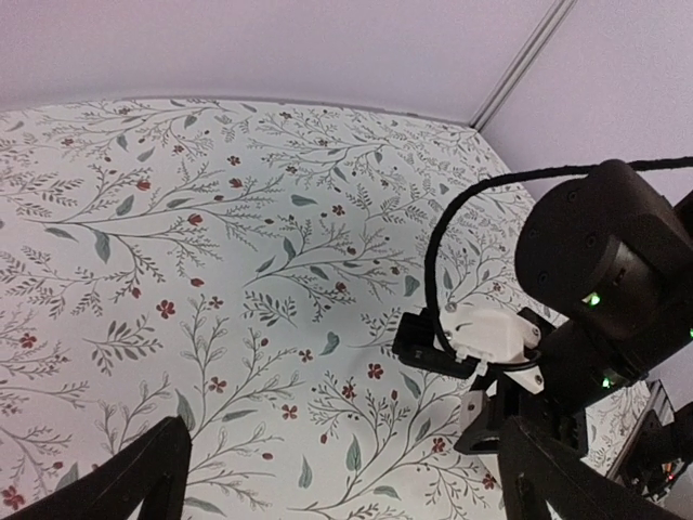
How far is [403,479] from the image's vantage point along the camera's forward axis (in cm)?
27.8

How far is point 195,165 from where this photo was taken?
400 mm

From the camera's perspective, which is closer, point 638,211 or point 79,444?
point 638,211

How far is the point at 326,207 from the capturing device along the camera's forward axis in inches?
17.33

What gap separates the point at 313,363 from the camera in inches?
12.46

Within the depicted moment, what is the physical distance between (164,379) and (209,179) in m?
0.230

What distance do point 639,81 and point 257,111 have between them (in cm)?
71.7

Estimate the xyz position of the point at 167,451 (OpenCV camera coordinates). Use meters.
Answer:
(-0.046, 0.052, 0.080)

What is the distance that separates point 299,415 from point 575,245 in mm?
243

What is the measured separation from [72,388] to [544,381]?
0.332 meters

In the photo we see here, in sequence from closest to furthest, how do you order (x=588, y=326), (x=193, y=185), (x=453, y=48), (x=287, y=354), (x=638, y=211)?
(x=638, y=211)
(x=588, y=326)
(x=287, y=354)
(x=193, y=185)
(x=453, y=48)

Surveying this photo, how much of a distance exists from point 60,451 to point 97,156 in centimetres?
31.2

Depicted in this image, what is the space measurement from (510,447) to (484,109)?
2.915 feet

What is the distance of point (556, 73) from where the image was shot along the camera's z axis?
661 mm

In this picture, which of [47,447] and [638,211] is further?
[47,447]

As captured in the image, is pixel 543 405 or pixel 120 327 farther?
pixel 120 327

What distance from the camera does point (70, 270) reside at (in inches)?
10.57

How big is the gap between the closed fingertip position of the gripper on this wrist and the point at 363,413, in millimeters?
230

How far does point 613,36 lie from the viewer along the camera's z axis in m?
0.526

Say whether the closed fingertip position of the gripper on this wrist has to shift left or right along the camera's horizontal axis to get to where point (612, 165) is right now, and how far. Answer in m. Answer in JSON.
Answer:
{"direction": "right", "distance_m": 0.111}

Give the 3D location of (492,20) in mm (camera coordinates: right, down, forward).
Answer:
(292, -459, 585)

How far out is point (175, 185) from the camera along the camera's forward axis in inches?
14.61

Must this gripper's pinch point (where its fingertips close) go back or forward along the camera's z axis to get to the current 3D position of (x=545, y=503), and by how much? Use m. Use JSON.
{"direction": "back", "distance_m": 0.019}

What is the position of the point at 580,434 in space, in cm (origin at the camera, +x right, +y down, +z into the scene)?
(15.5, 11.8, 18.7)

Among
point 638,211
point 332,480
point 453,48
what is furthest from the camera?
point 453,48

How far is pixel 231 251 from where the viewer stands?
1.152 feet

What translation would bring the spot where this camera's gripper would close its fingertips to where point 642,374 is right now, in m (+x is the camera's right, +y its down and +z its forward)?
(0.165, 0.013, 0.058)
